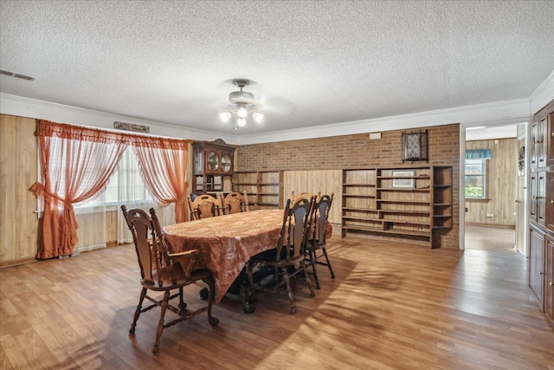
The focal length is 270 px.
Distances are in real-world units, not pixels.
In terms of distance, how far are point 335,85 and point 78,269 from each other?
168 inches

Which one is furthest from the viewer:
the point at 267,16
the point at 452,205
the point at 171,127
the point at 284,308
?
the point at 171,127

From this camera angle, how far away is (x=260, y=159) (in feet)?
23.7

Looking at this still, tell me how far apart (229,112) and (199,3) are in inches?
75.2

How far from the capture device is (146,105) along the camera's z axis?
14.3 feet

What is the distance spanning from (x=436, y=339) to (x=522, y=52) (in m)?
2.68

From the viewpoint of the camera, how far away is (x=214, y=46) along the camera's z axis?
2434 mm

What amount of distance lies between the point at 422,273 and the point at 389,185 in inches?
85.9

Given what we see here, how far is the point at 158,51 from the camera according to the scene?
2533mm

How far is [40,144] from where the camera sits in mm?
4191

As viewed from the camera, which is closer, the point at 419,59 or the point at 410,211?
the point at 419,59

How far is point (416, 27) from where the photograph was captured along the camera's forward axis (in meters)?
2.14

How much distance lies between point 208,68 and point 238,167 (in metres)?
4.87

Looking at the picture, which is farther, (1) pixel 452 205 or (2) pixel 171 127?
(2) pixel 171 127

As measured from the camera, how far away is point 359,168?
5.56 metres

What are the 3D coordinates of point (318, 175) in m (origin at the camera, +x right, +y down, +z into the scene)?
(0.92, -0.21, 6.00)

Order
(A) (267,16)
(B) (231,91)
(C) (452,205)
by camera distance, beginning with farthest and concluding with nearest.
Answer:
(C) (452,205) > (B) (231,91) > (A) (267,16)

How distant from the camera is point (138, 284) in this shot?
3.21 meters

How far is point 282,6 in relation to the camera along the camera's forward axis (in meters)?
1.88

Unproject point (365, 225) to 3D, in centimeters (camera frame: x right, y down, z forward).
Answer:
(181, 83, 558)

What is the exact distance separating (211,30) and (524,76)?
3574mm

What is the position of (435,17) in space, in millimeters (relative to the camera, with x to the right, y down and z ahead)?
(1174, -1235, 2018)

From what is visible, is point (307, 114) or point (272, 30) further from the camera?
point (307, 114)
